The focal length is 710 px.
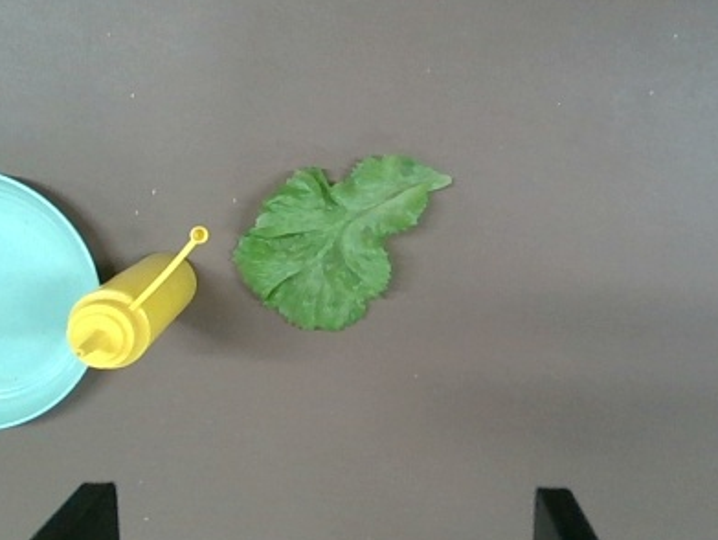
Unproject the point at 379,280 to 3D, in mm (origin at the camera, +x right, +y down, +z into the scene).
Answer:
(16, 7, 541)

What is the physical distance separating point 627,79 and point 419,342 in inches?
10.18

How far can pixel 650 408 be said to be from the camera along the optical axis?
1.906 feet

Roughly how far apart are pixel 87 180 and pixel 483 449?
14.80 inches

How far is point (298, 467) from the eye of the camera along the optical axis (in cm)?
58.2

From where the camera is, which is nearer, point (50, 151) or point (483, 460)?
point (50, 151)

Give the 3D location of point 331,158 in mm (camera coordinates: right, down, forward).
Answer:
(-21, -84, 537)

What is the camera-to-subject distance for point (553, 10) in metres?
0.522

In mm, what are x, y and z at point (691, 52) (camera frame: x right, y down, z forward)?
(255, -167, 530)

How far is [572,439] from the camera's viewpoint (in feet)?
1.916

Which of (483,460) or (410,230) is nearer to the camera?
(410,230)

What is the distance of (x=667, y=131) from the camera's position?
0.540 metres

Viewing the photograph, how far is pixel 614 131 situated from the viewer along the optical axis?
539 mm

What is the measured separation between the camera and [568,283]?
0.560 meters

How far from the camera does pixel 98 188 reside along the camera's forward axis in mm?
537

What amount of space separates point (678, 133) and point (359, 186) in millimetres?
252

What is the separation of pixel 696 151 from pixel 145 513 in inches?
20.71

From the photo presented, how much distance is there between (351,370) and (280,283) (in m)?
0.091

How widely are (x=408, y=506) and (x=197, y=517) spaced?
17.3cm

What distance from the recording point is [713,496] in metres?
0.597
